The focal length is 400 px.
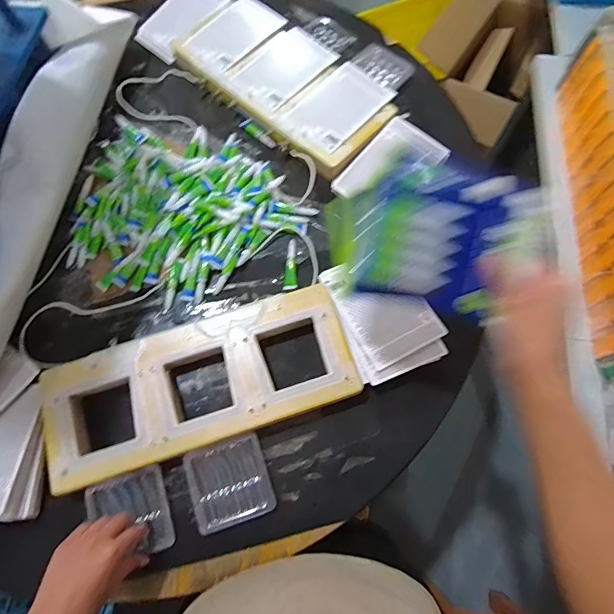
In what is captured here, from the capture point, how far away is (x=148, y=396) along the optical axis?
54.4 cm

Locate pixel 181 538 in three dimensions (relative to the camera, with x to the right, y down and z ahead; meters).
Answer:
(-0.164, 0.303, 0.522)

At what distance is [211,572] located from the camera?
1.707 ft

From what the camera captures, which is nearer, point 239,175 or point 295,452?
point 295,452

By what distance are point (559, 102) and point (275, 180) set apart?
1.759 feet

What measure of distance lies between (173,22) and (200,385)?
72.6 cm

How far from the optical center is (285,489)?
0.54 meters

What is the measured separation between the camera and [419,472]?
4.103 ft

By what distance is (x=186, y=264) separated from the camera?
0.63 m

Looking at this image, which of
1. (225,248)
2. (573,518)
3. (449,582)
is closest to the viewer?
(573,518)

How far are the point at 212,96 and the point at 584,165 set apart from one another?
65.6 centimetres

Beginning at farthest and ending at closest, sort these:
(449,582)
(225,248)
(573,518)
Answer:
(449,582), (225,248), (573,518)

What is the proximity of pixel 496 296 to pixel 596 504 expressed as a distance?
17.8 cm

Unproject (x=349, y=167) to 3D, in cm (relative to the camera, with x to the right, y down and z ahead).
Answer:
(7.3, -23.6, 67.9)

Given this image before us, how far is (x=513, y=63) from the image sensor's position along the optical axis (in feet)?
4.48

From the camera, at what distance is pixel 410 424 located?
56.0 cm

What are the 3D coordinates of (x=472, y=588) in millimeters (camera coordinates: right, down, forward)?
(503, 857, 1216)

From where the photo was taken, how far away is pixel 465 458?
1228 mm

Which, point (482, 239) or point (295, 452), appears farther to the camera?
point (295, 452)

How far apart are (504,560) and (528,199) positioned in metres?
1.25

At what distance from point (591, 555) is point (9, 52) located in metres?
0.95

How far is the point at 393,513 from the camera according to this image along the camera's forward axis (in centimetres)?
124.5

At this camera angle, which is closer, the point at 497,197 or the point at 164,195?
the point at 497,197
